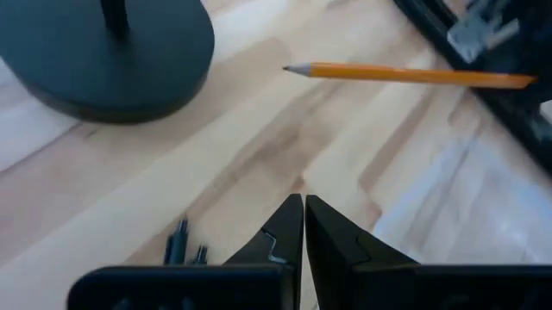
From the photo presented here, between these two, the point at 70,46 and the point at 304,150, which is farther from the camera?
the point at 304,150

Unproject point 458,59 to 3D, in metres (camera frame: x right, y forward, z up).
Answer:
(0.270, 0.415, 0.148)

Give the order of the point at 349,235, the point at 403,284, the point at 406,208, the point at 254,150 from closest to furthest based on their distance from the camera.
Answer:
the point at 403,284 < the point at 349,235 < the point at 254,150 < the point at 406,208

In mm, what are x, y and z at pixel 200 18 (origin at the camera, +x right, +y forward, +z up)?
(-70, 250, 126)

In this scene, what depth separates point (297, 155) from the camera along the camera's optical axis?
0.275 metres

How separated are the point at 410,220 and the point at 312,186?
4.79 inches

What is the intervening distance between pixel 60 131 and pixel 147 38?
96 millimetres

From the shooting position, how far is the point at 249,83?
28.2 centimetres

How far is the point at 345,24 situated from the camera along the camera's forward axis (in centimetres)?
37.3

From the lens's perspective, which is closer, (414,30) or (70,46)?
(70,46)

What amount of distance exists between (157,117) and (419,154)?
298mm

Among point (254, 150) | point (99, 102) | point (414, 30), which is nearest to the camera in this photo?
point (99, 102)

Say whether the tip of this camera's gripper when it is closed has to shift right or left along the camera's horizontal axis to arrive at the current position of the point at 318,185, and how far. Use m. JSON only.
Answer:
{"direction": "right", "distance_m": 0.029}

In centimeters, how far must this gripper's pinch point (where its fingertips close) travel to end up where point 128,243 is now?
15.1

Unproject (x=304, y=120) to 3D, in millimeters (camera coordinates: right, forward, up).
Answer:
(28, 293, 40)

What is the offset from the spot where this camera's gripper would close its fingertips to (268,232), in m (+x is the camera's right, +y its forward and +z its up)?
(-0.013, -0.037, 0.000)

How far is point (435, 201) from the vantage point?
0.325 m

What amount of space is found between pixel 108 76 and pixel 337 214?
0.198m

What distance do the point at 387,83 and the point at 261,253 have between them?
0.357m

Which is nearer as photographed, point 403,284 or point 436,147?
point 403,284

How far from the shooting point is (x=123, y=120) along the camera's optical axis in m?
0.214

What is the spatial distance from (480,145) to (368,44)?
0.713 feet

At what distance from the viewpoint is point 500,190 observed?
378 mm

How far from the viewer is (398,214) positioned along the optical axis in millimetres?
298

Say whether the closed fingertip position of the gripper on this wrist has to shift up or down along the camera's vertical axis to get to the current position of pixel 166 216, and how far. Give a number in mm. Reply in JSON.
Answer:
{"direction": "down", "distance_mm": 26}

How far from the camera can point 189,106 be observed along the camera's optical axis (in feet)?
0.814

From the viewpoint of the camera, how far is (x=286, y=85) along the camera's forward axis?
0.299 meters
